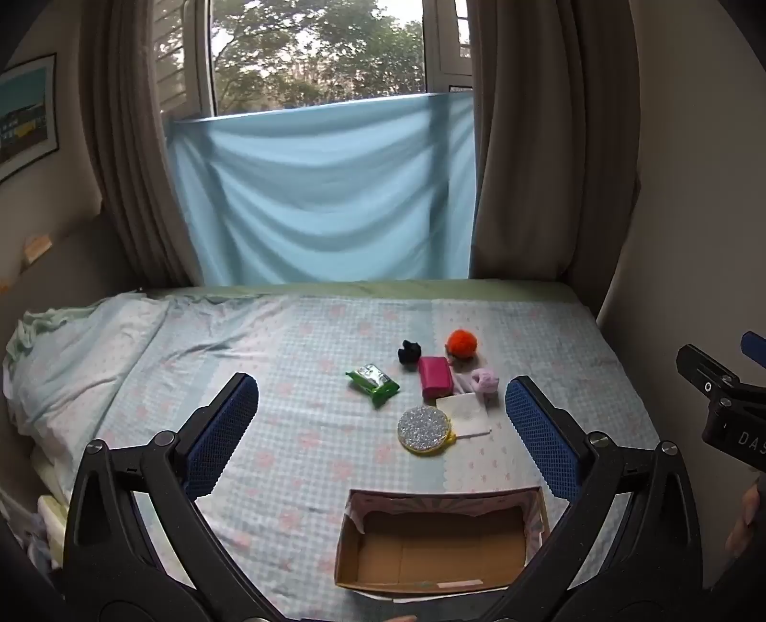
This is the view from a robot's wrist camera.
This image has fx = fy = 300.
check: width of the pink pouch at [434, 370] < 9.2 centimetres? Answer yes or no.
Yes
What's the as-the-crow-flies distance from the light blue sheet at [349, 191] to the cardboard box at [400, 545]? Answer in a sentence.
The distance of the light blue sheet at [349, 191] from the cardboard box at [400, 545] is about 104.2 centimetres.
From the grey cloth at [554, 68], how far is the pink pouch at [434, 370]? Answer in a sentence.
distance from the grey cloth at [554, 68] to the pink pouch at [434, 370] is roughly 83.2 centimetres
